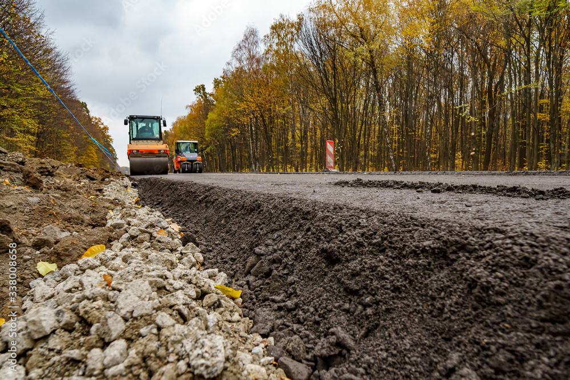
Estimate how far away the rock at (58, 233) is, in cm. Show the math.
Edges: (44, 226), (67, 236)
Real size: about 25.5 cm
Size in the image = sqrt((67 - 44)^2 + (236 - 226)^2) = 25 px
Focal length: about 270 px
Distance from the camera = focal length * real size / size in the image = 270 * 25.5 / 25 = 275.4 cm
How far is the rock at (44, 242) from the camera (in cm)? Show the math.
Edges: (31, 242), (53, 242)
Real size: about 19.5 cm
Size in the image = 53 - 31 = 22 px
Distance from the camera = focal length * real size / size in the image = 270 * 19.5 / 22 = 239.3 cm
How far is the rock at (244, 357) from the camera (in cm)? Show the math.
Edges: (234, 358), (252, 358)
Real size: about 9.5 cm
Size in the image = 252 - 234 = 18 px
Distance from the camera = focal length * real size / size in the image = 270 * 9.5 / 18 = 142.5 cm
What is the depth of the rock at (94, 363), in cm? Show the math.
Edges: (96, 348), (94, 375)
Real size: about 12.6 cm
Size in the image = sqrt((96 - 94)^2 + (375 - 348)^2) = 27 px
Distance from the camera = focal length * real size / size in the image = 270 * 12.6 / 27 = 126.0 cm
